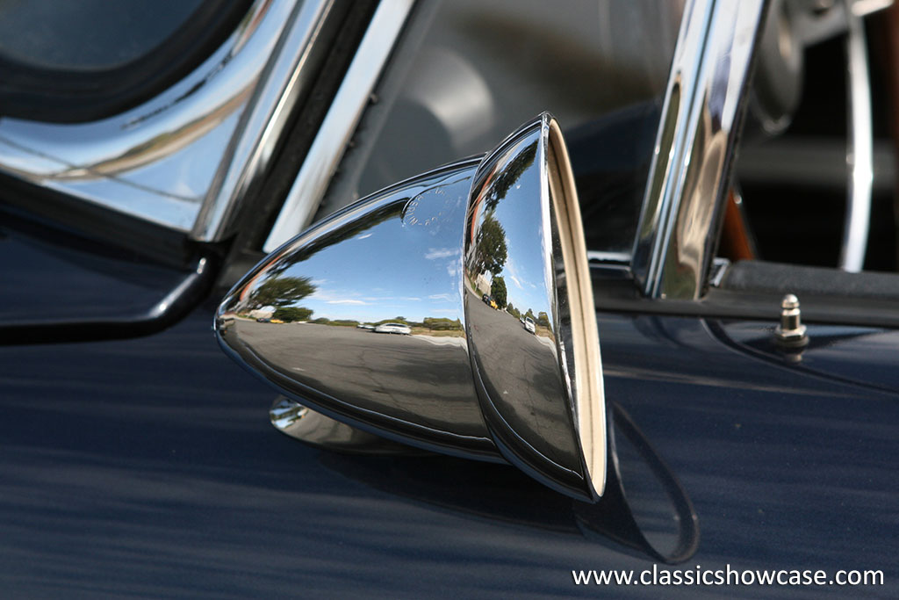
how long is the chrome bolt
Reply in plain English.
At full length, the chrome bolt measures close to 0.021 m.
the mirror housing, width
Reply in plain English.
To grasp the mirror housing, the gripper must open about 0.120 m.
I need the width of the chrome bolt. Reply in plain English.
The physical width of the chrome bolt comes out to 0.011 m.
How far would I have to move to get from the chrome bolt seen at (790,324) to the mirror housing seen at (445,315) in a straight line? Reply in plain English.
The estimated distance from the mirror housing seen at (445,315) to the chrome bolt seen at (790,324) is 0.166 m.
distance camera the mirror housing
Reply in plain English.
Relative to the camera, the mirror housing sits at a depth of 0.438 m.
